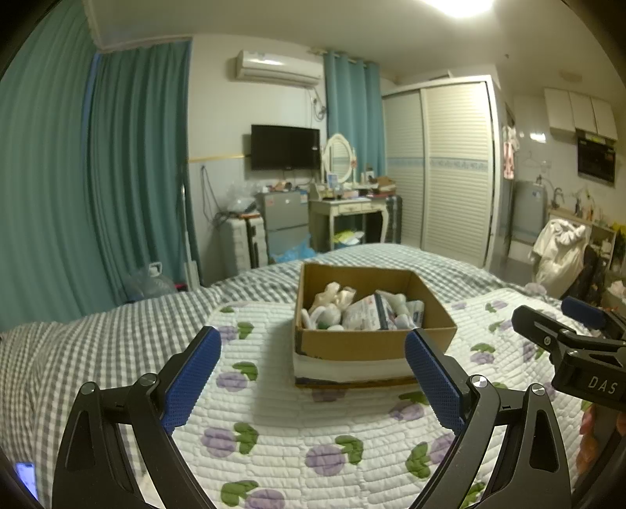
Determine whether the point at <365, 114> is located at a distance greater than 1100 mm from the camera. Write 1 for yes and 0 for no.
1
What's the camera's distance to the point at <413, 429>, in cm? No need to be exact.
I'd say 22 cm.
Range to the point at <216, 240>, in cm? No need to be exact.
Close to 201 cm.
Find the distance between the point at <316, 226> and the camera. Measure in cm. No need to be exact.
228 cm or so.
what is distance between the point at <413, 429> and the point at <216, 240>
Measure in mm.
That's roughly 2066 mm.
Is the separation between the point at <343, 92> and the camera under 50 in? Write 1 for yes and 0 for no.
0
